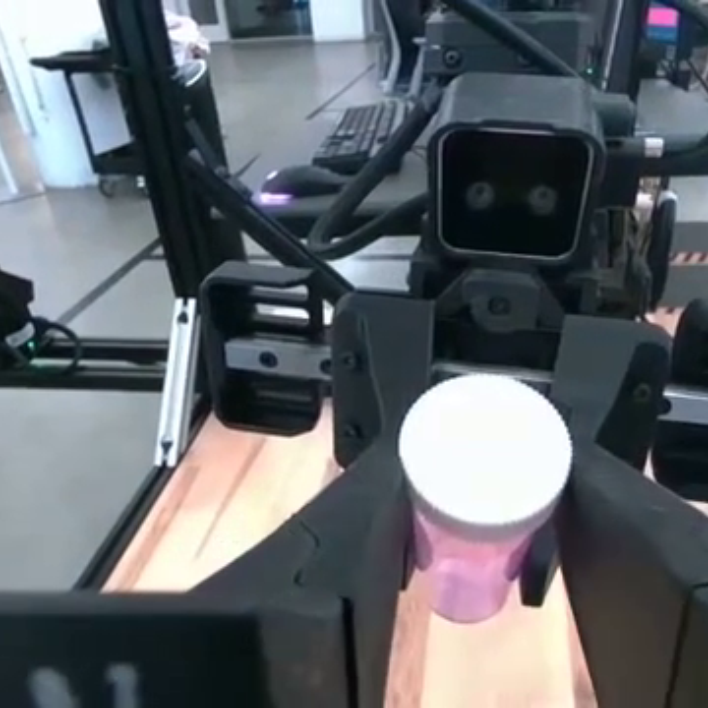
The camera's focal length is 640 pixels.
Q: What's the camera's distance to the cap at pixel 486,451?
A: ~0.094 metres
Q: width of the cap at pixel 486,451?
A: ~0.025 metres
